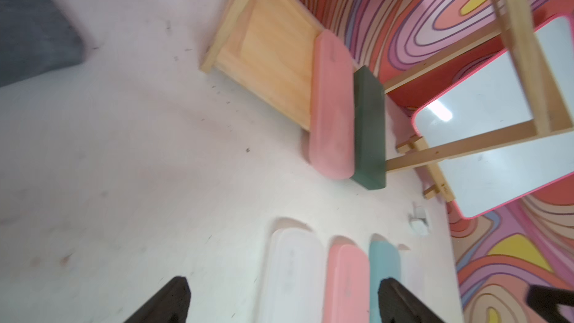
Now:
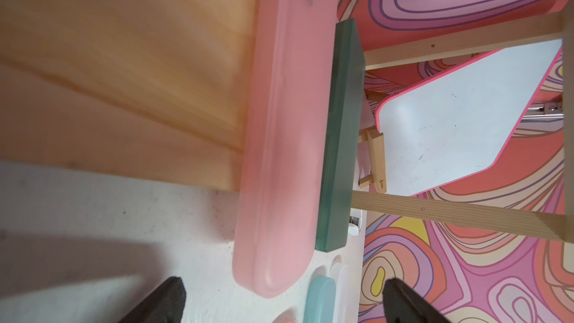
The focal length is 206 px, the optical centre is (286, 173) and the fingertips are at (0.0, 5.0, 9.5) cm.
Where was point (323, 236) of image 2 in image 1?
[359, 168]
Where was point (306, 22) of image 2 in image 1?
[332, 69]
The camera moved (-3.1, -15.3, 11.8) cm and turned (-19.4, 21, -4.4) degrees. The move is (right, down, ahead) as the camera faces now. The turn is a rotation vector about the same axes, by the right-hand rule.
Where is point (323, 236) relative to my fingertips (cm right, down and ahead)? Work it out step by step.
Match in image 1: (359, 168)
Lens distortion: small
Corrected for the turn = (359, 168) rotated by (19.4, -21, 4.4) degrees = (285, 100)
Shift in y = 100 − 236 = -136 px
Pixels from centre = 100 − 173 = -73 px
Depth = (focal length × move down − pixels from centre × move ahead) / shift = (206 × (-15.3) − (-73) × 11.8) / (-136) = (-3151.8 − (-861.4)) / (-136) = -2290.4 / (-136) = 16.8 cm
Right of the camera ≈ 3.0 cm
Down from the camera ≈ 4.8 cm
From the fingertips = (right, down, depth) − fingertips = (3.0, 4.8, 16.8) − (0.0, 5.0, 9.5) = (3.0, -0.2, 7.3) cm
Between the fingers? no
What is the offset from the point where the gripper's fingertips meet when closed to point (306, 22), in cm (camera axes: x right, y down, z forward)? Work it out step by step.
Match in image 1: (332, 69)
Lens distortion: small, but non-square pixels can throw off triangulation
Estimated depth ≈ 12.2 cm
Right of the camera ≈ 1.2 cm
Down from the camera ≈ -8.4 cm
From the fingertips = (right, down, depth) − fingertips = (1.2, -8.4, 12.2) − (0.0, 5.0, 9.5) = (1.2, -13.4, 2.7) cm
Between the fingers? no
